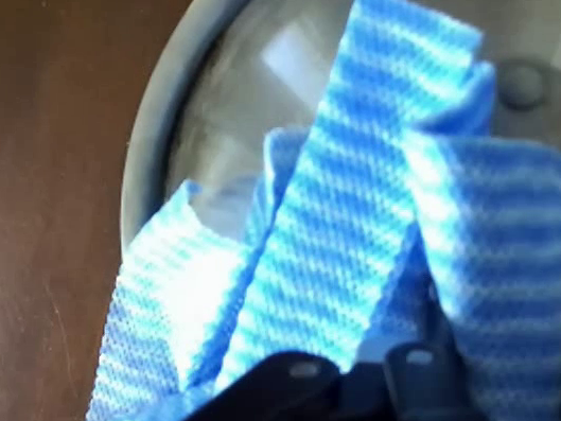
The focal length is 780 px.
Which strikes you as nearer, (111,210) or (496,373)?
(496,373)

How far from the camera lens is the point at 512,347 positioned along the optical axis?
0.441ft

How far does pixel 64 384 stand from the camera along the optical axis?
1.091 ft

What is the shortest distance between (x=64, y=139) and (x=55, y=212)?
1.19 inches

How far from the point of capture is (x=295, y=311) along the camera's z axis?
0.553 feet

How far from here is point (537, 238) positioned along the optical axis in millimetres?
142

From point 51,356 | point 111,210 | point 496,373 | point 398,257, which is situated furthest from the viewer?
point 51,356

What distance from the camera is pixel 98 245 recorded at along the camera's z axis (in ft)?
1.01

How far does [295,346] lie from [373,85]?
0.195 feet

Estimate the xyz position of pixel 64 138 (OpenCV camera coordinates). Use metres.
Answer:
(-0.080, -0.026, 0.294)

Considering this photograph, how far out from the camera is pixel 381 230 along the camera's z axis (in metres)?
0.16

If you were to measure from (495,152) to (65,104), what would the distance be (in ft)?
0.62

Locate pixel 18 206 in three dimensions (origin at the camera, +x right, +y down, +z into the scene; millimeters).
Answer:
(-101, -1, 307)

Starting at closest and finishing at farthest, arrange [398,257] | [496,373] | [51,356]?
[496,373] → [398,257] → [51,356]

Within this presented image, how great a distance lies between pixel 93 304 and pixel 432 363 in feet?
0.71

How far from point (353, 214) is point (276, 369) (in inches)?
2.08

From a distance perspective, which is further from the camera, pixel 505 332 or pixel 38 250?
pixel 38 250

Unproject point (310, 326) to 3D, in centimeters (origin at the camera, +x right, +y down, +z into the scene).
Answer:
(0.7, 2.5, 16.7)

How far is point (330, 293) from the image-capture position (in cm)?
16.7

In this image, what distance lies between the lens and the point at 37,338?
1.075 ft

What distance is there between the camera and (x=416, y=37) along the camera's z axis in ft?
0.56

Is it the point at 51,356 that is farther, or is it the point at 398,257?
the point at 51,356

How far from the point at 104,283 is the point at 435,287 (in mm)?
192
